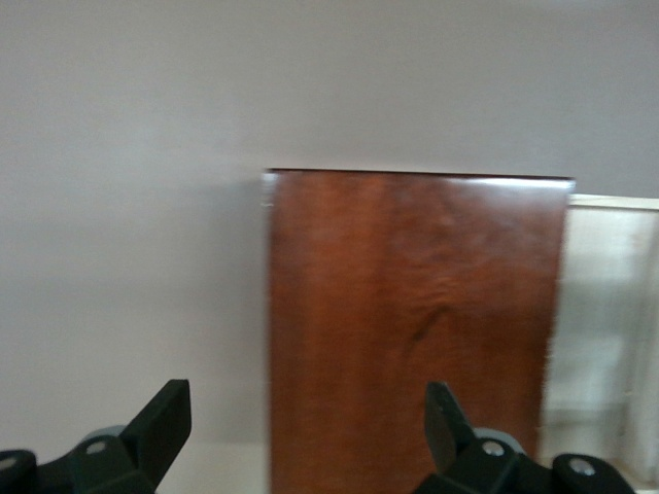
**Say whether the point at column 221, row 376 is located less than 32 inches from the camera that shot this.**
yep

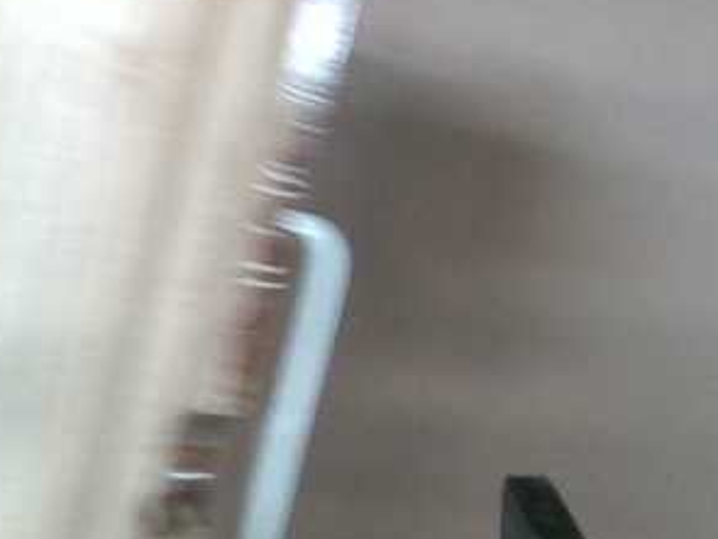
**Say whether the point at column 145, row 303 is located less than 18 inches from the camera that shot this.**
yep

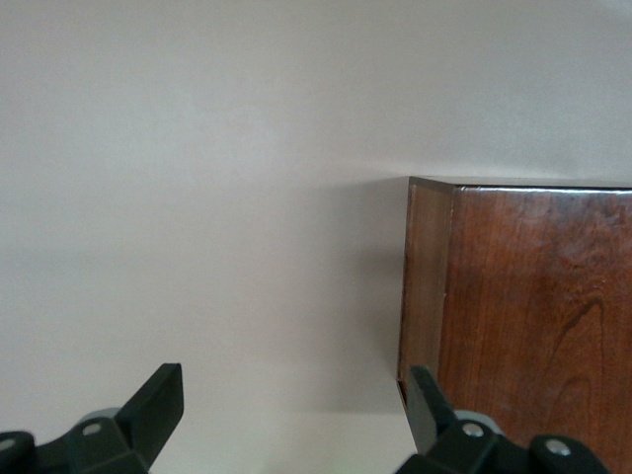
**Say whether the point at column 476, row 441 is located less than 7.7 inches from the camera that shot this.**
yep

